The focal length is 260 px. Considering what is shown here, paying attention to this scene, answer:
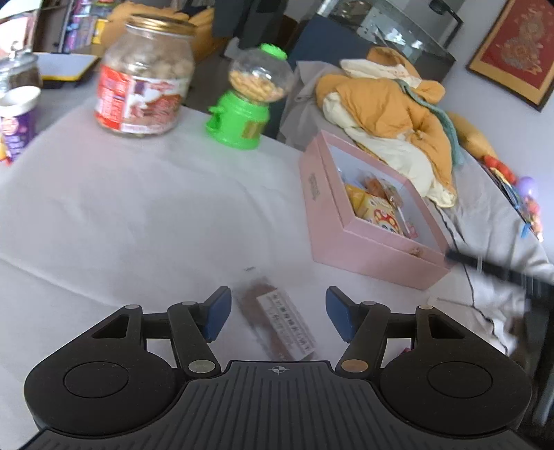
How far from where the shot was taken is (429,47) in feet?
4.059

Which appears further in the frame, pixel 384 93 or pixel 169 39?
pixel 384 93

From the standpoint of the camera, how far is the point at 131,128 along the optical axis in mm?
244

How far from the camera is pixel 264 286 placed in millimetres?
211

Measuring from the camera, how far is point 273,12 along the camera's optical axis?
3.203 feet

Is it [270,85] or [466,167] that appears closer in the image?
[270,85]

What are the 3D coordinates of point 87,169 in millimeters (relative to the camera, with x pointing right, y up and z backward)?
(-183, 57, -195)

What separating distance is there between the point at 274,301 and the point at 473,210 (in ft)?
3.334

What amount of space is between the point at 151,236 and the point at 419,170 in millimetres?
828

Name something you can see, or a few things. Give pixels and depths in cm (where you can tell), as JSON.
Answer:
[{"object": "pink box", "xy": [367, 249], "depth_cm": 25.0}, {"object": "white tablecloth", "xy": [138, 214], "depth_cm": 19.7}, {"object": "purple cup", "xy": [17, 121]}, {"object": "white label", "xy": [277, 320], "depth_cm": 19.2}, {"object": "green candy dispenser", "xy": [247, 104], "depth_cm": 31.2}]

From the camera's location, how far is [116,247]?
167 millimetres

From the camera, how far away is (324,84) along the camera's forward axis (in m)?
1.039

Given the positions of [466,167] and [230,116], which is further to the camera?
[466,167]

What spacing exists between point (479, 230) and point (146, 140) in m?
1.074

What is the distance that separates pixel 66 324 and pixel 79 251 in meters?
0.057

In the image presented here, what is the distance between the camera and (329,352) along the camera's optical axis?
193 millimetres

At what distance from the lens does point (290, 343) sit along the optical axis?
185 mm

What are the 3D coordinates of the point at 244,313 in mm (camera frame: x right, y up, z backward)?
(-24, -63, -185)
